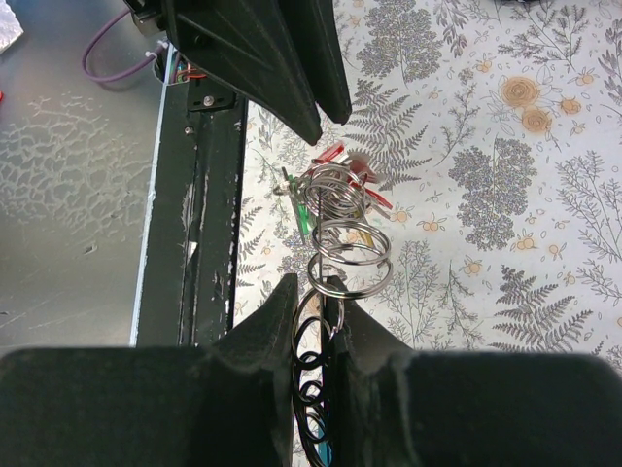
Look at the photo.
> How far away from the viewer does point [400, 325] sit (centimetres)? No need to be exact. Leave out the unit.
40
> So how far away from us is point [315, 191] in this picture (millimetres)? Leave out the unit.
164
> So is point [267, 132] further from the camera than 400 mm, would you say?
yes
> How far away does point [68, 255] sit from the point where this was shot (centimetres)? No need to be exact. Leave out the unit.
52
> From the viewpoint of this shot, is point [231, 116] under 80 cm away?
yes
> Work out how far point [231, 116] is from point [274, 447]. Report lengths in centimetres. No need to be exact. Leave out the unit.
50
